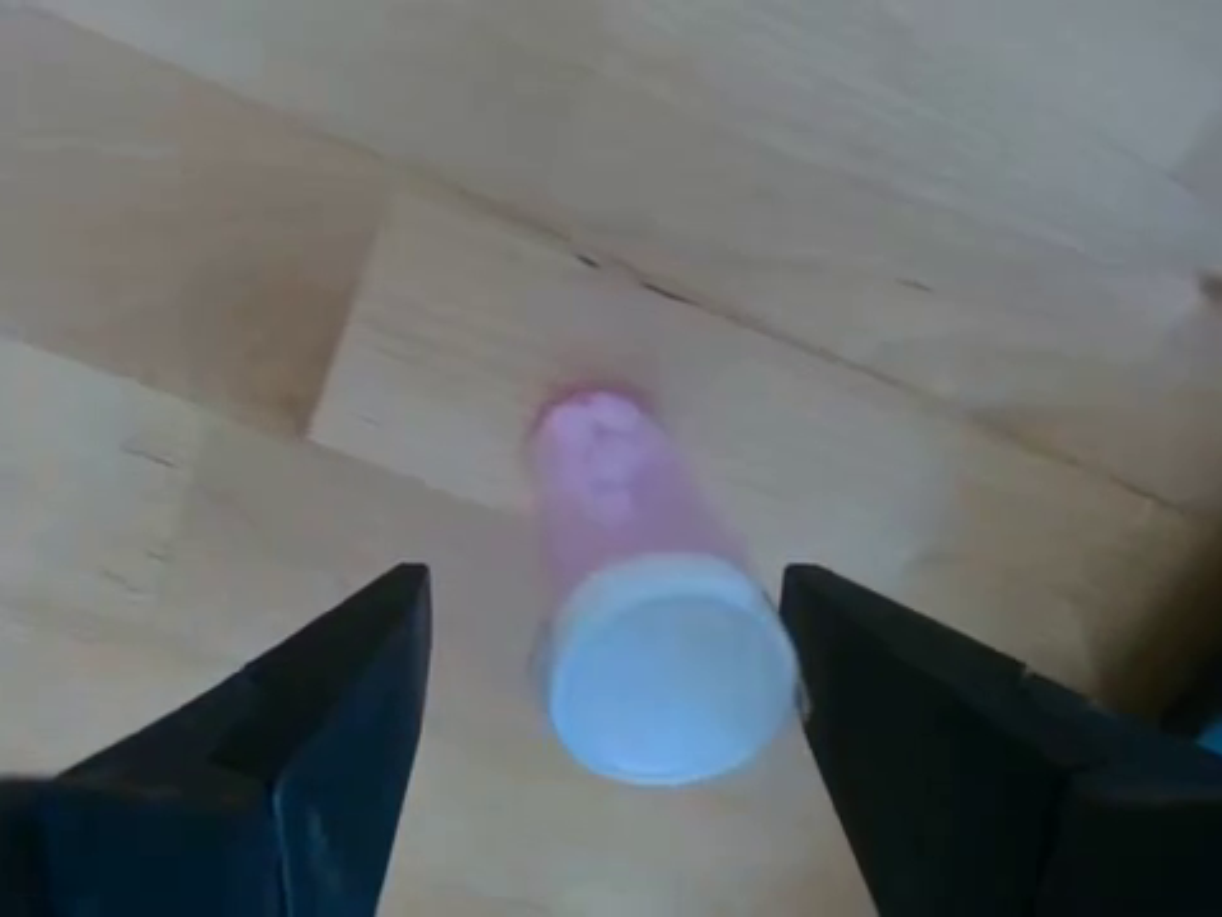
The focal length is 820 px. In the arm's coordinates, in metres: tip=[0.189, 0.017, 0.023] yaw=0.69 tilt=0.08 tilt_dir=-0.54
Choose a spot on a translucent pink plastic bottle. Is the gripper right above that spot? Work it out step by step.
Translucent pink plastic bottle: at (612, 497)
Going straight down, the gripper lands at: (624, 590)
Error right in the picture ~ -0.001 m
Error up in the picture ~ 0.011 m
Picture right, in the arm's axes = (cos(yaw), sin(yaw)) = (cos(0.69), sin(0.69)) = (0.771, 0.637)
Picture up, in the arm's axes = (-sin(yaw), cos(yaw)) = (-0.637, 0.771)
Move = error right * picture right + error up * picture up = -0.001 * (0.771, 0.637) + 0.011 * (-0.637, 0.771) = (-0.008, 0.008) m
Goal = tip + move = (0.189, 0.017) + (-0.008, 0.008) = (0.181, 0.025) m
Distance to move = sqrt((-0.008)**2 + 0.008**2) = 0.011 m
Lined up (within 0.02 m)? 0.011 < 0.02, so yes
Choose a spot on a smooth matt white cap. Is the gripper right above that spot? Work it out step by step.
Smooth matt white cap: at (673, 668)
Going straight down, the gripper lands at: (624, 590)
Error right in the picture ~ 0.002 m
Error up in the picture ~ 0.007 m (measured parallel to the ground, though from here the point appears below the landing spot)
Picture right, in the arm's axes = (cos(yaw), sin(yaw)) = (cos(0.69), sin(0.69)) = (0.771, 0.637)
Picture up, in the arm's axes = (-sin(yaw), cos(yaw)) = (-0.637, 0.771)
Move = error right * picture right + error up * picture up = 0.002 * (0.771, 0.637) + 0.007 * (-0.637, 0.771) = (-0.003, 0.007) m
Goal = tip + move = (0.189, 0.017) + (-0.003, 0.007) = (0.186, 0.024) m
Distance to move = sqrt((-0.003)**2 + 0.007**2) = 0.008 m
Lined up (within 0.02 m)? 0.008 < 0.02, so yes
